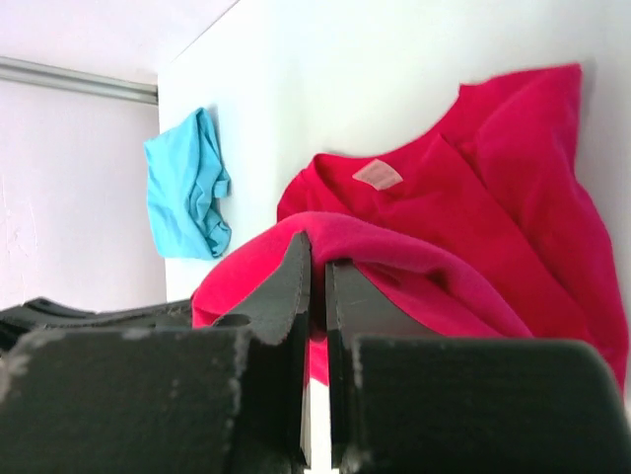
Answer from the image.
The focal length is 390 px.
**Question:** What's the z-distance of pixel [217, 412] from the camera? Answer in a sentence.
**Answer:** From the viewpoint of this photo, pixel [217, 412] is 3.5 cm away.

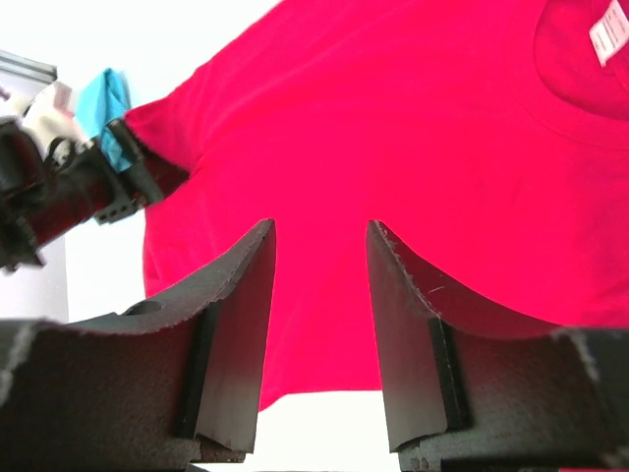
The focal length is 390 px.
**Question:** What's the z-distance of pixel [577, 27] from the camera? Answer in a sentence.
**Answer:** From the viewpoint of this photo, pixel [577, 27] is 31.6 cm away.

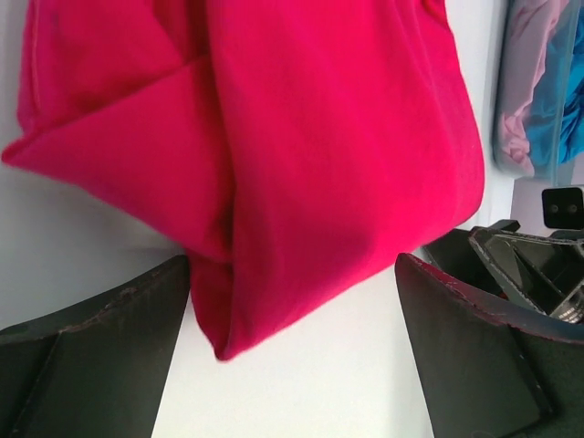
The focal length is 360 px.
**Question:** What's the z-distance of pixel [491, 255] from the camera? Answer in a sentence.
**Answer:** From the viewpoint of this photo, pixel [491, 255] is 27.1 cm away.

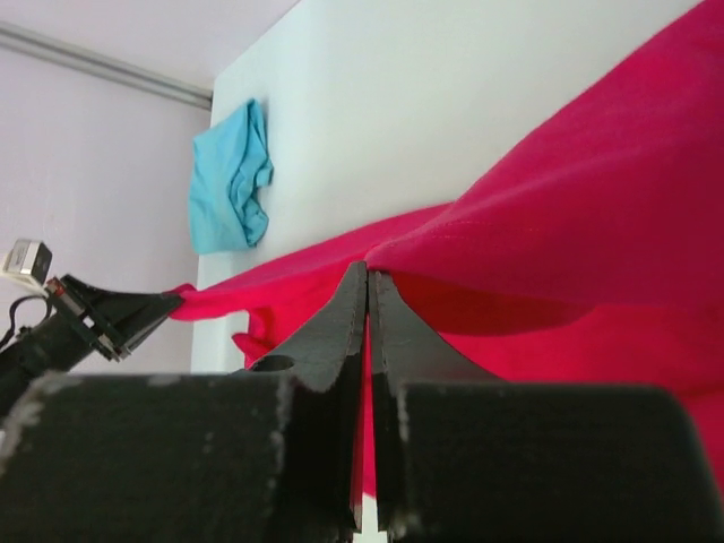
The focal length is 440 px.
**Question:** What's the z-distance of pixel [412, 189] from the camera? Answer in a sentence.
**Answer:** From the viewpoint of this photo, pixel [412, 189] is 36.8 cm away.

